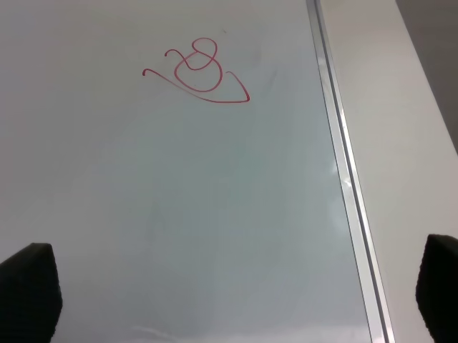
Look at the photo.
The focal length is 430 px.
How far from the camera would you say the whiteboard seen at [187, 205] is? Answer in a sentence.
From the lens, the whiteboard is about 458mm away.
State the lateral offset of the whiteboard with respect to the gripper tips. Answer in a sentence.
Lining my fingers up with the whiteboard takes a sideways move of 39mm left.
